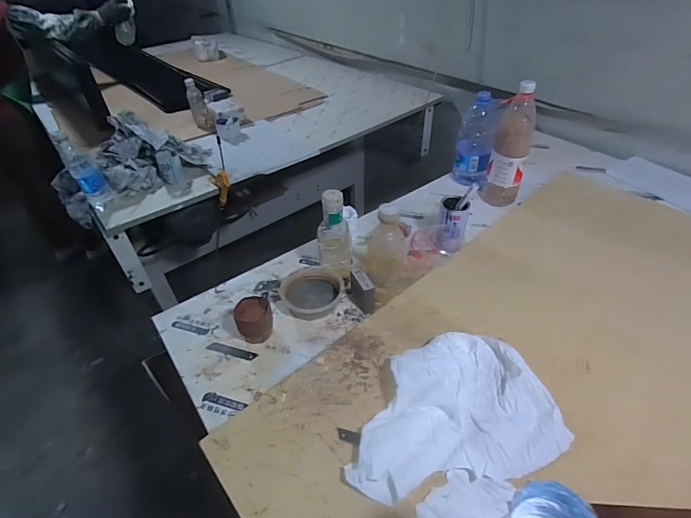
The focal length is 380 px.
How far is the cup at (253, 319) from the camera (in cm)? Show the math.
Opposite edges: (253, 296), (253, 343)
True span ≈ 9.0 cm
Span in the image = 343 − 296 = 47 px
Distance = focal length × true span / span in the image = 380 × 9.0 / 47 = 72.8 cm
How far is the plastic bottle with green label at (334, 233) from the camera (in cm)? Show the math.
Opposite edges: (330, 189), (341, 278)
True span ≈ 18.7 cm
Span in the image = √((341 − 330)² + (278 − 189)²) = 90 px
Distance = focal length × true span / span in the image = 380 × 18.7 / 90 = 79.0 cm
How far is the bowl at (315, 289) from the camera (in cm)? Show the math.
Opposite edges: (278, 293), (344, 293)
True span ≈ 13.7 cm
Span in the image = 344 − 278 = 66 px
Distance = focal length × true span / span in the image = 380 × 13.7 / 66 = 78.9 cm
